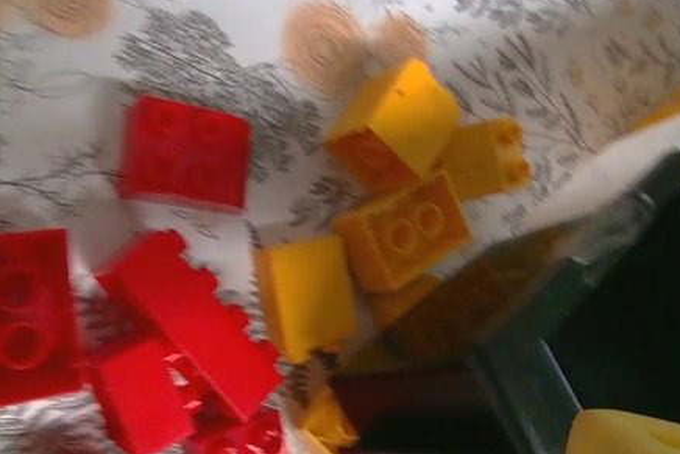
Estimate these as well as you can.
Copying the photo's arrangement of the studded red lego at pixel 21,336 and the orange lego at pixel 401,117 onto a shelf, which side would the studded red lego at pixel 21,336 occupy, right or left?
Left.

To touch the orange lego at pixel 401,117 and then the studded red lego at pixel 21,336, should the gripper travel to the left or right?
Left.

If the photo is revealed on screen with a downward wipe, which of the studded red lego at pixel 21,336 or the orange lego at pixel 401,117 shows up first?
The orange lego.

